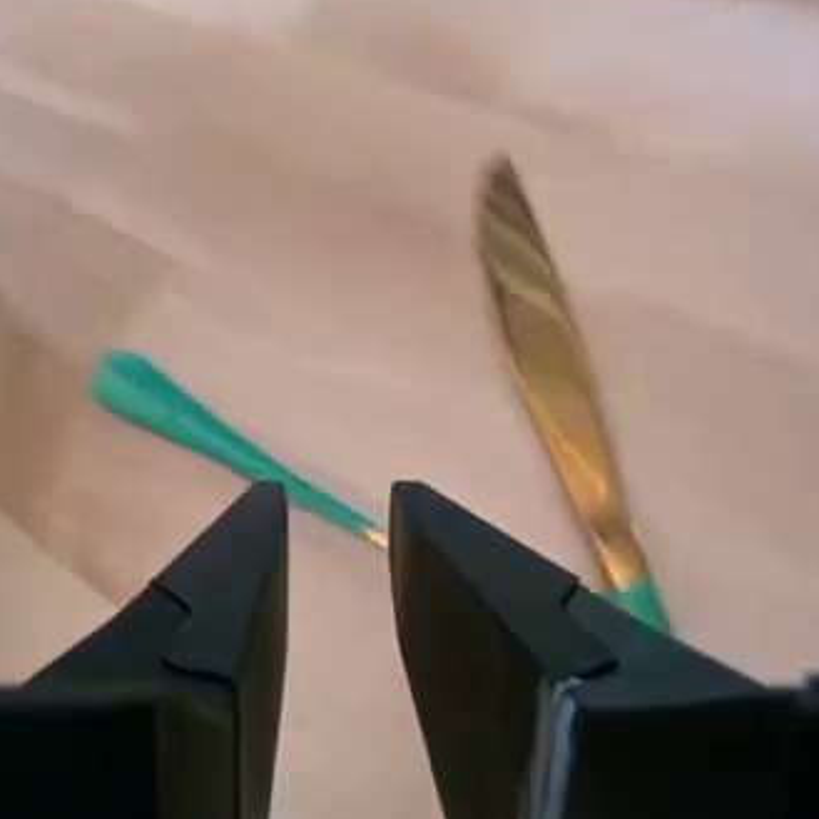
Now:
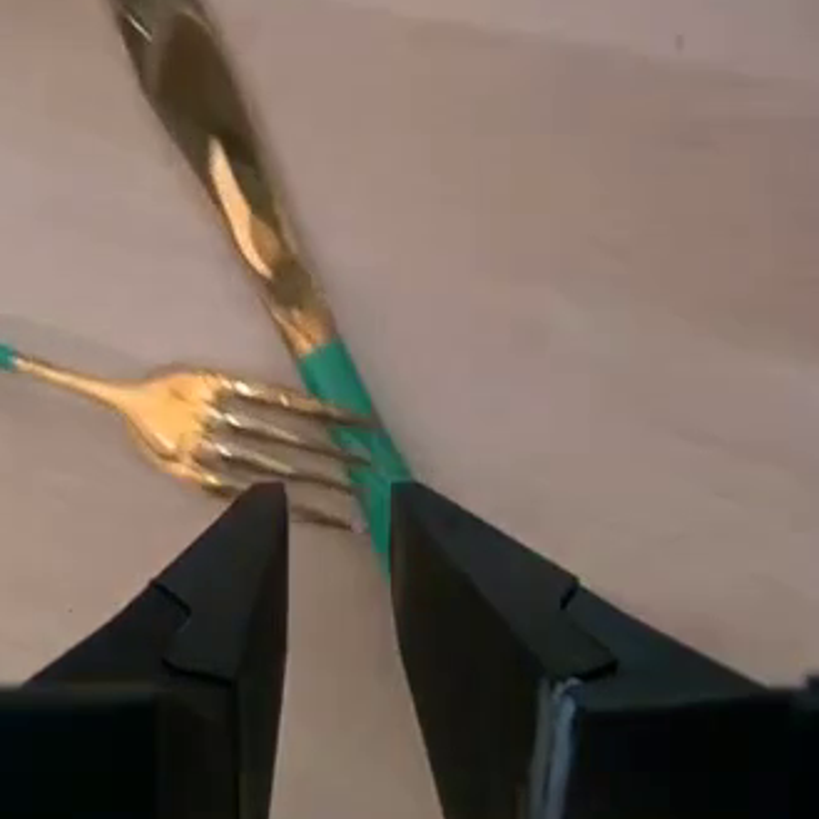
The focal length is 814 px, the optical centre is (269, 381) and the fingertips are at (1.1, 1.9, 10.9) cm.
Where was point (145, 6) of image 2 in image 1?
[515, 269]
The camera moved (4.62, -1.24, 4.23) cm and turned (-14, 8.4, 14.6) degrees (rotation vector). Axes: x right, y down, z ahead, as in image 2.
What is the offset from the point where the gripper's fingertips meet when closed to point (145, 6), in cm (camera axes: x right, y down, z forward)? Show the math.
Same point in image 1: (515, 269)
Lens distortion: small
Without the rotation = (515, 269) rotated by (14, -8.4, -14.6) degrees = (340, 16)
Disparity in x = 340 - 145 = 195 px
Pixels from centre = 340 - 269 = 71 px
Depth = (focal length × move right - pixels from centre × move ahead) / disparity = (814 × 4.62 - 71 × 4.23) / 195 = (3760.68 - 300.33) / 195 = 3460.35 / 195 = 17.7 cm
Right of the camera = (x - centre x) × depth / focal length = (145 - 269) × 17.7 / 814 = -2.7 cm
Down from the camera = (y - centre y) × depth / focal length = (6 - 381) × 17.7 / 814 = -8.2 cm
From the fingertips = (right, down, depth) - fingertips = (-2.7, -8.2, 17.7) - (1.1, 1.9, 10.9) = (-3.8, -10.1, 6.8) cm
If I closed now, would that point be between the fingertips? no
